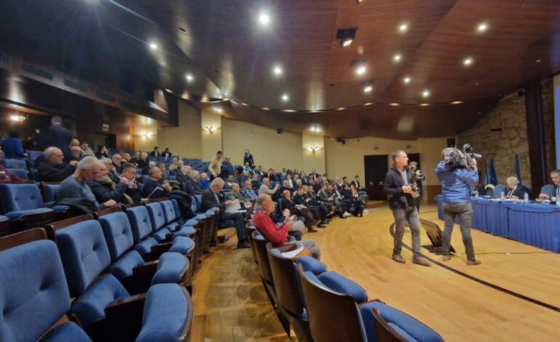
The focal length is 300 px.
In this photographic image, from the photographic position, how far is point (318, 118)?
414 inches

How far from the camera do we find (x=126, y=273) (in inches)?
56.2

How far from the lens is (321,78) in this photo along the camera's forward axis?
271 inches

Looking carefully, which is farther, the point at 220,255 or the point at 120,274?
the point at 220,255

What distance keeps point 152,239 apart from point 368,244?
3.07 m

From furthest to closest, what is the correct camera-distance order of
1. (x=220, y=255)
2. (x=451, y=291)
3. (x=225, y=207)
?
(x=225, y=207) → (x=220, y=255) → (x=451, y=291)

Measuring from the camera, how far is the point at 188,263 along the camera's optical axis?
1161 millimetres

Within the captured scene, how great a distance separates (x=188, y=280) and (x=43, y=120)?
36.0 feet

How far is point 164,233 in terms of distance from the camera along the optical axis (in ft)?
8.19

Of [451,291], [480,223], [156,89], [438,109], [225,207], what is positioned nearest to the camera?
[451,291]

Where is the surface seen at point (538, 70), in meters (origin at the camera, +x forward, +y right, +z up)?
(6.47, 5.54, 2.14)

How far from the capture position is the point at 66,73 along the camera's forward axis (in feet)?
26.1

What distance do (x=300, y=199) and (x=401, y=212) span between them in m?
3.32

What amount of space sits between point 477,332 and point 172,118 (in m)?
12.8

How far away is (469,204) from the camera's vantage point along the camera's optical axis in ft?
10.3

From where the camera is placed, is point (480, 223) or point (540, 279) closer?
point (540, 279)

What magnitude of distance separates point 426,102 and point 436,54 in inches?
127

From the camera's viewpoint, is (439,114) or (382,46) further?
(439,114)

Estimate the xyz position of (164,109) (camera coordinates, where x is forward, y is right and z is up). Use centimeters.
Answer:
(1202, -459, 245)

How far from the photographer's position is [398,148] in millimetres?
12906

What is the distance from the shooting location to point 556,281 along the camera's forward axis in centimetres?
254

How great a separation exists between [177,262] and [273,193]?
5427 mm

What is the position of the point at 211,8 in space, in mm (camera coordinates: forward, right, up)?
(4484, -1021, 2415)
